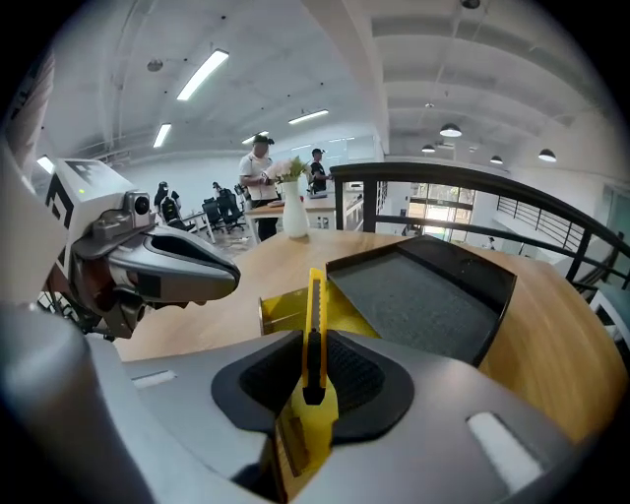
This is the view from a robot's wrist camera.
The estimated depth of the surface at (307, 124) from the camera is 4001 millimeters.
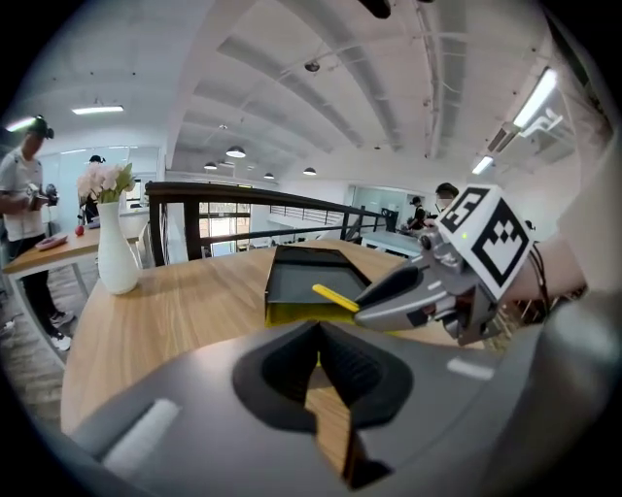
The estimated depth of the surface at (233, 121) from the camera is 3475 millimeters.
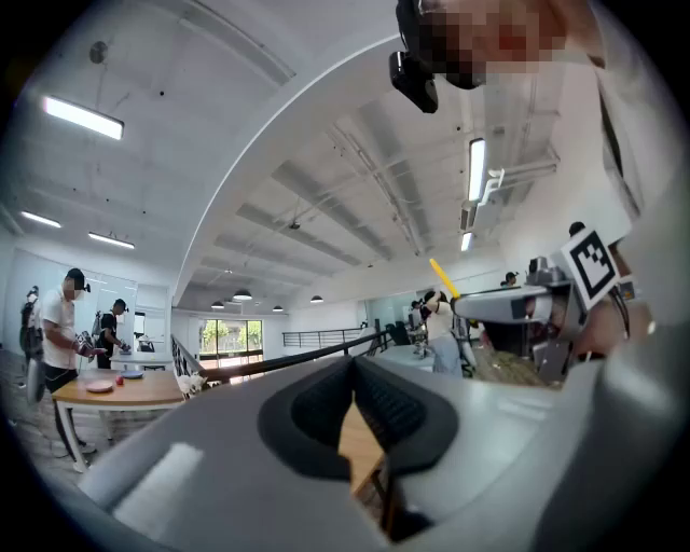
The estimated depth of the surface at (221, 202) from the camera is 959 millimeters.
